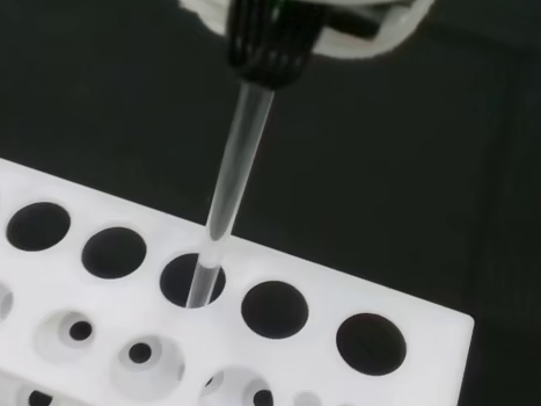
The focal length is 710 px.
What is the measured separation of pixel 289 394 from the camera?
213 millimetres

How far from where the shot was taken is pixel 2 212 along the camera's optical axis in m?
0.245

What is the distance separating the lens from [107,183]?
0.365m

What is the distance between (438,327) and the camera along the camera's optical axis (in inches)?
8.94

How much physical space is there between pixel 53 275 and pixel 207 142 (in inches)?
6.57

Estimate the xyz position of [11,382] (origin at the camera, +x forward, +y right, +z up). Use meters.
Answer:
(0.297, -0.109, -0.075)

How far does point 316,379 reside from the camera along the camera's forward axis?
0.707 feet

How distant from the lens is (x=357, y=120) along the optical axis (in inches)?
15.71

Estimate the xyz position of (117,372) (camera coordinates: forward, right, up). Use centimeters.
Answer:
(21.7, -4.7, -5.2)

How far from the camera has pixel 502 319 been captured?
0.333m

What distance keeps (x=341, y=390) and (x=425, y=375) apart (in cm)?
2.6

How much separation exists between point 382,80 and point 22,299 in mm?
262

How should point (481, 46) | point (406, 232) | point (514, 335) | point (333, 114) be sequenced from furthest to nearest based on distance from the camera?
point (481, 46)
point (333, 114)
point (406, 232)
point (514, 335)

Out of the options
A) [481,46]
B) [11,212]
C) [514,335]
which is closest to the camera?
[11,212]

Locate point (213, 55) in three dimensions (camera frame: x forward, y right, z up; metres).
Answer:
(0.423, -0.034, 0.089)

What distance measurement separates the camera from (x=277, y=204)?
36.3cm

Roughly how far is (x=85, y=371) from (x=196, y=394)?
35 millimetres

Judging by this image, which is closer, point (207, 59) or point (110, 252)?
point (110, 252)

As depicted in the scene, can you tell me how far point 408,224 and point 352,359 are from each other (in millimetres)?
78

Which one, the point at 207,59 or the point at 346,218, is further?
the point at 207,59

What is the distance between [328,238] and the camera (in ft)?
1.157

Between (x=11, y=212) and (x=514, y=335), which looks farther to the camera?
(x=514, y=335)

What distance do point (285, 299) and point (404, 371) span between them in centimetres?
12.2
